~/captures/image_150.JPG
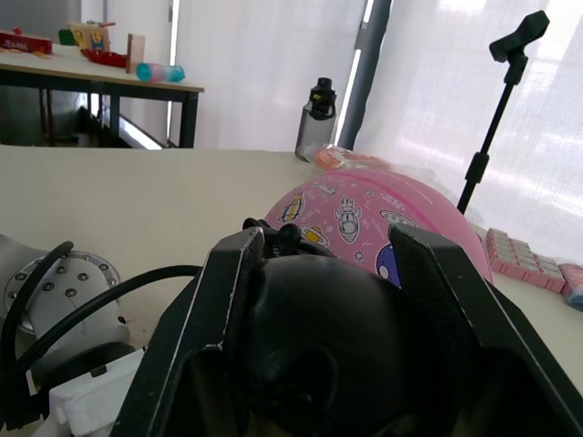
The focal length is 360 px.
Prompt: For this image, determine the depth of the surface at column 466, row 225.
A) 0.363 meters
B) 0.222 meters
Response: B) 0.222 meters

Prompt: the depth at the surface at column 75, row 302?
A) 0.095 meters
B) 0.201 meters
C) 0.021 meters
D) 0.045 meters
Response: B) 0.201 meters

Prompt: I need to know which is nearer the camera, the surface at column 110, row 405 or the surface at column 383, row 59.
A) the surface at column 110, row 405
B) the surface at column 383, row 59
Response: A) the surface at column 110, row 405

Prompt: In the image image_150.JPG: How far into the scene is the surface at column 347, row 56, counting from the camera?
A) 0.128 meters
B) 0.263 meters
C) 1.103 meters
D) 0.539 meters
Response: C) 1.103 meters

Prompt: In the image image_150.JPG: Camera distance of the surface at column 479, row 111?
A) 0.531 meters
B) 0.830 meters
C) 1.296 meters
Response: B) 0.830 meters

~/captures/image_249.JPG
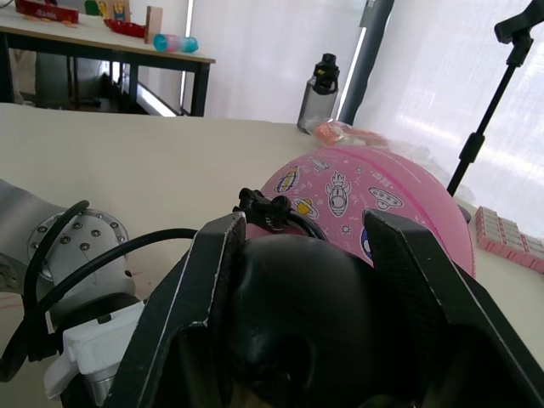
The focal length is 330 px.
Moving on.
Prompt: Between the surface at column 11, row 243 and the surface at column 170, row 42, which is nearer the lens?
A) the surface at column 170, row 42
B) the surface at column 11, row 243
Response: B) the surface at column 11, row 243

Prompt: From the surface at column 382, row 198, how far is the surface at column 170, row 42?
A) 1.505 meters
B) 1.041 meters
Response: A) 1.505 meters

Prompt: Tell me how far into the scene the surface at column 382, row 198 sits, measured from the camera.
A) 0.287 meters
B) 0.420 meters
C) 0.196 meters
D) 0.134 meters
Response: C) 0.196 meters

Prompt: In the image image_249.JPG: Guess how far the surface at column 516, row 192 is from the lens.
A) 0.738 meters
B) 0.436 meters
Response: A) 0.738 meters

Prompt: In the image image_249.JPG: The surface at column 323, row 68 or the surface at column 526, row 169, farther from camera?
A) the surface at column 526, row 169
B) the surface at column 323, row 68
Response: B) the surface at column 323, row 68

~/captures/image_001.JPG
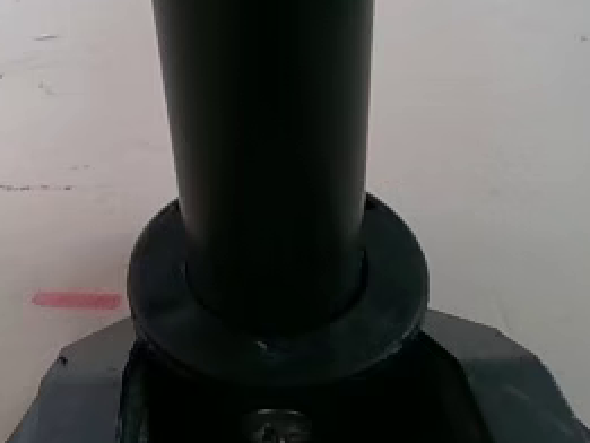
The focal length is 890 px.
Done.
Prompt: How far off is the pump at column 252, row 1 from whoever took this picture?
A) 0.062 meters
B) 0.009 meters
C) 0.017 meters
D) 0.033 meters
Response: A) 0.062 meters

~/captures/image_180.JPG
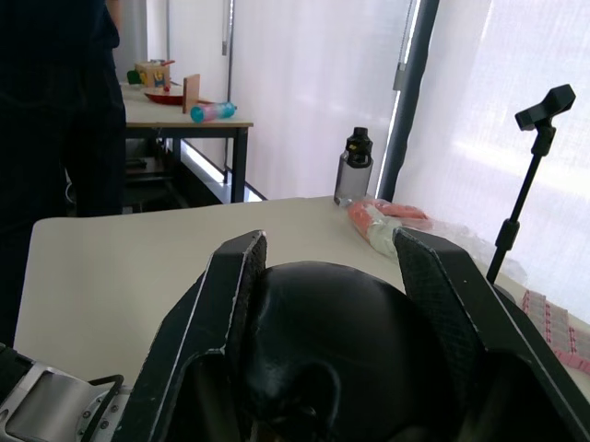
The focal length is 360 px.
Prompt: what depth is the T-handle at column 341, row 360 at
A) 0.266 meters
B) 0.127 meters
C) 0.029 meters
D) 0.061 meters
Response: D) 0.061 meters

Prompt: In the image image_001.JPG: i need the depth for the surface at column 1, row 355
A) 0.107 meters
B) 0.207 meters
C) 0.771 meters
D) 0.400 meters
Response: A) 0.107 meters

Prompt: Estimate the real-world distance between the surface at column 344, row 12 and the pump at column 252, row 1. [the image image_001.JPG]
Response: 0.007 meters.

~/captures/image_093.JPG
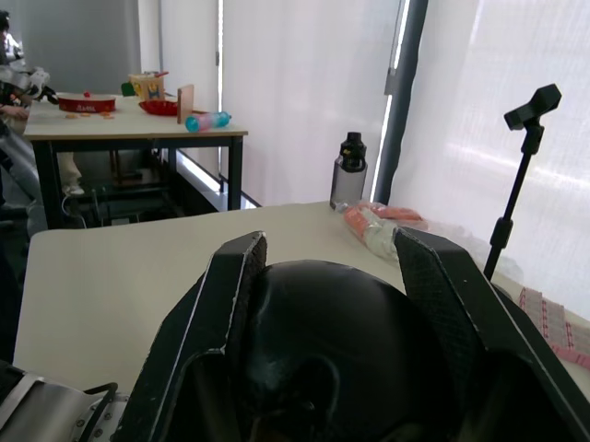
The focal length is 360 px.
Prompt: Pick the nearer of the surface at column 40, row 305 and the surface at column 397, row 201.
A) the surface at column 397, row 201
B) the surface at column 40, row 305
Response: B) the surface at column 40, row 305

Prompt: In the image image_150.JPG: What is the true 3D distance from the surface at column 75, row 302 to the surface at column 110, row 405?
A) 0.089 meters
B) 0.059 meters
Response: A) 0.089 meters

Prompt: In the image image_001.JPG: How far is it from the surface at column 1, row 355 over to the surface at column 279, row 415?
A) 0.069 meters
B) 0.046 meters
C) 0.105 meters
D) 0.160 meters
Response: B) 0.046 meters

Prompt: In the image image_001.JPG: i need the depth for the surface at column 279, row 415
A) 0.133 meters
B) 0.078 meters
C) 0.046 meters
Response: B) 0.078 meters

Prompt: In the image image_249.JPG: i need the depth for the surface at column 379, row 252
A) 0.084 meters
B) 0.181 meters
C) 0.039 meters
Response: A) 0.084 meters

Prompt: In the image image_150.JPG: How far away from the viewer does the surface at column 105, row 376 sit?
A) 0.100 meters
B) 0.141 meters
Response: B) 0.141 meters

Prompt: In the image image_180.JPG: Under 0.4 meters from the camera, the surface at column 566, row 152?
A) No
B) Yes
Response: A) No

